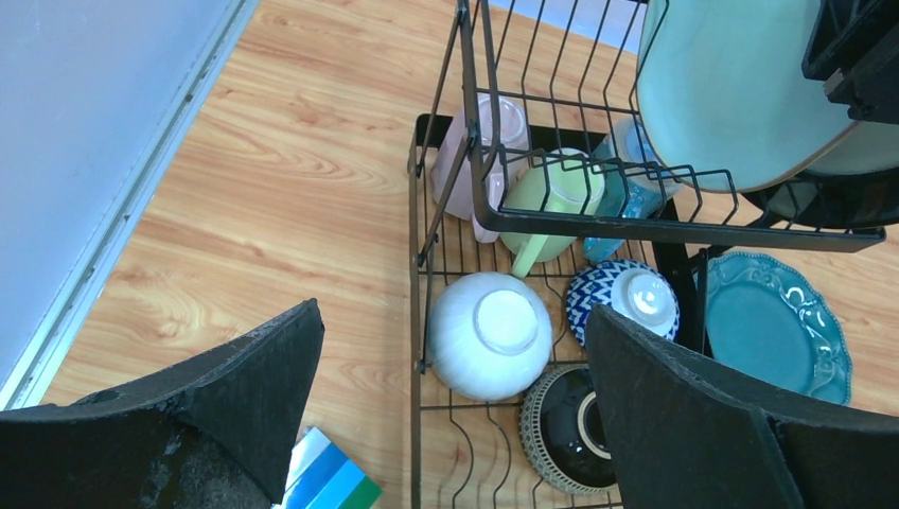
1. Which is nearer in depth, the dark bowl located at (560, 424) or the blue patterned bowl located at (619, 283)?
the dark bowl
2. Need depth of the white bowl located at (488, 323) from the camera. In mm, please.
370 mm
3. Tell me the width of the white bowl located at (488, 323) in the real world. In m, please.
0.107 m
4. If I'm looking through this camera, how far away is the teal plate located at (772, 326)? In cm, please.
51.8 cm
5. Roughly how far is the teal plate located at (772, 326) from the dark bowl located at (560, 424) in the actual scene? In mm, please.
317 mm
